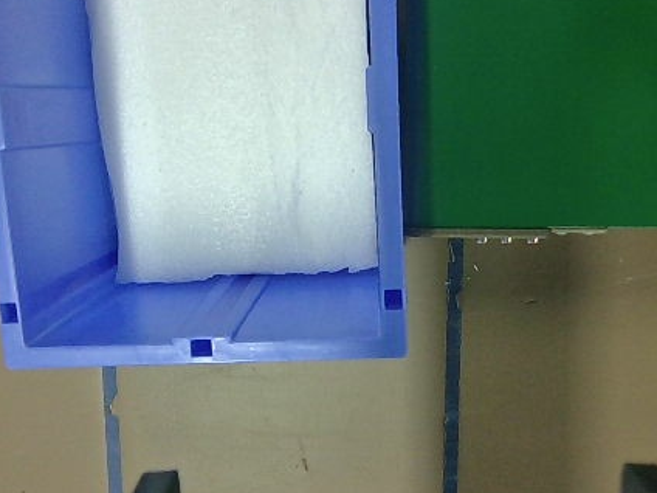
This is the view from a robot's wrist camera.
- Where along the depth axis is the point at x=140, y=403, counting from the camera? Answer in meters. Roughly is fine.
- 0.51 meters
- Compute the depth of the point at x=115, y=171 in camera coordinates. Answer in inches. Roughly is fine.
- 17 inches
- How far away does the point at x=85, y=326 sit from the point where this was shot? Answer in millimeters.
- 388 millimeters
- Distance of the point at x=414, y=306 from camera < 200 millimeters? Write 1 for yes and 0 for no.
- 0
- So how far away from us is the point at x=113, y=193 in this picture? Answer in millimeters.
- 447 millimeters
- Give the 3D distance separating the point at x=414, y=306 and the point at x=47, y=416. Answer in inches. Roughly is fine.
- 11 inches
